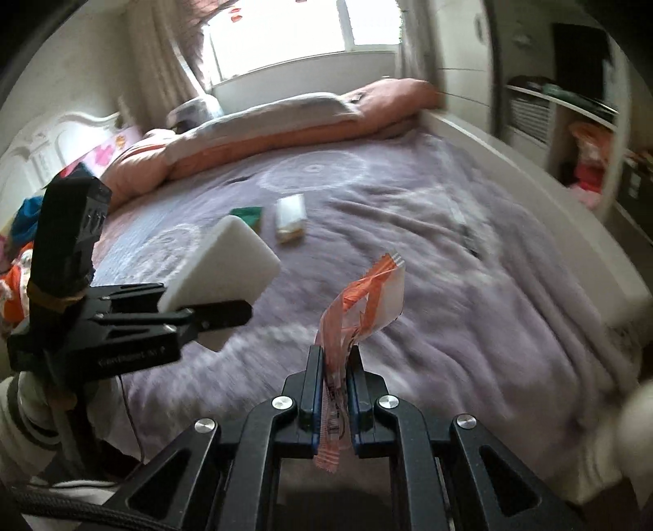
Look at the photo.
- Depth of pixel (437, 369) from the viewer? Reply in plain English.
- Depth: 19.4 centimeters.
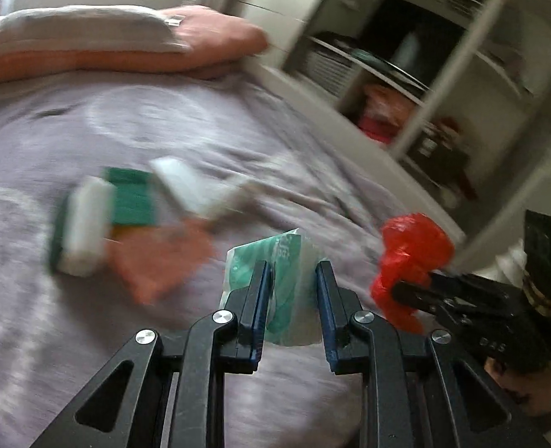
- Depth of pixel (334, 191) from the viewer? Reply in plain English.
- Depth: 47.6 centimeters.
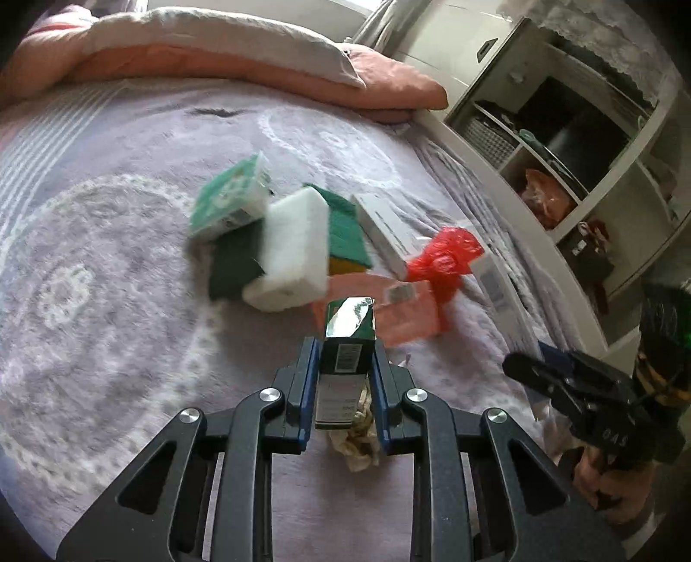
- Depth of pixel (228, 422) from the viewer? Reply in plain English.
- Depth: 6.9 centimeters.
